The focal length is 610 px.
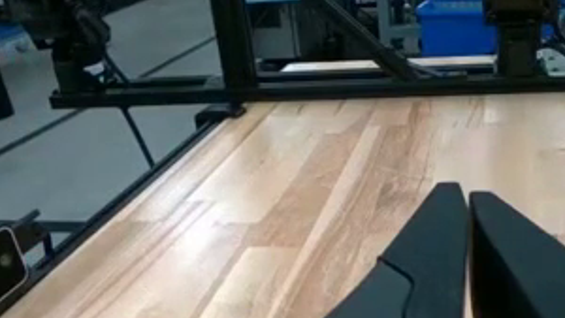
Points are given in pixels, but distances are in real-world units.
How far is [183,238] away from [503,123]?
347mm

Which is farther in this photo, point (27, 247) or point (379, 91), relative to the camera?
point (379, 91)

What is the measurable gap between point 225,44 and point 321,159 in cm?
26.1

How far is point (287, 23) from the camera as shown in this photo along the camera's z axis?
287.0 centimetres

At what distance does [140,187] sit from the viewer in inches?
24.65

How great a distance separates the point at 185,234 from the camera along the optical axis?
52.6 centimetres

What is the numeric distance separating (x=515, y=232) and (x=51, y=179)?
2927 mm

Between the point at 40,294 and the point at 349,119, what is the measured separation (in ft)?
1.190

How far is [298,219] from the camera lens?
516 mm

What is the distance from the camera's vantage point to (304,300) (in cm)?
41.2

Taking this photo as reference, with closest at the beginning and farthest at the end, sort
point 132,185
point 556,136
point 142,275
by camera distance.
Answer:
point 142,275 < point 556,136 < point 132,185

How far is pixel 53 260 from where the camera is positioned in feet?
1.703

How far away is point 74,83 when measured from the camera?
0.906 metres

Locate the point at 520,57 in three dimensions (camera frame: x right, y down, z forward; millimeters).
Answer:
(287, -122, 699)

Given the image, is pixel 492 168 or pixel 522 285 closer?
pixel 522 285

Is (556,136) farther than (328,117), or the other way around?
(328,117)

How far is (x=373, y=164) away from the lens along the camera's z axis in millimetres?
589

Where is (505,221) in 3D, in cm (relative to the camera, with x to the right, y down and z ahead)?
(3.3, 0.9, 8.6)

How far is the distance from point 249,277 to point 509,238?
0.380 m

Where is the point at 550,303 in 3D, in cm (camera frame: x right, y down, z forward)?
(2.9, 1.6, 6.3)

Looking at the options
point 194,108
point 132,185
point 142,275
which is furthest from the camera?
point 194,108

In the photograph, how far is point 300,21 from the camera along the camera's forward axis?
9.405 feet

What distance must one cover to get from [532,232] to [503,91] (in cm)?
68.1
